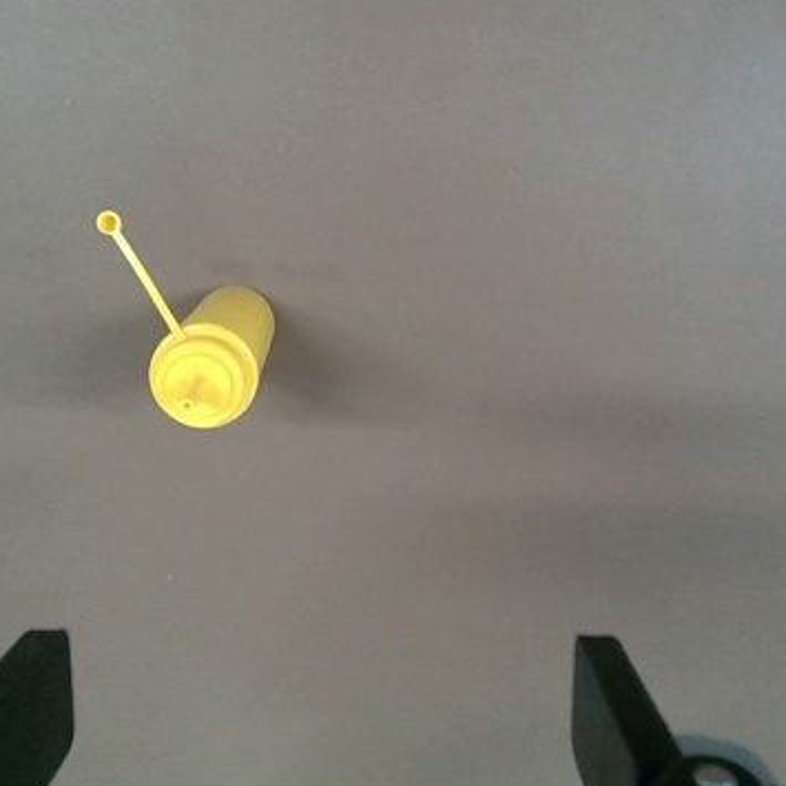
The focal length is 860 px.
To line the gripper up with the yellow plastic squeeze bottle located at (x=207, y=366), it should move 6.4 cm left and 2.6 cm up.
Along the tool axis, the yellow plastic squeeze bottle located at (x=207, y=366) sits beyond the tool tip by 20.5 cm.
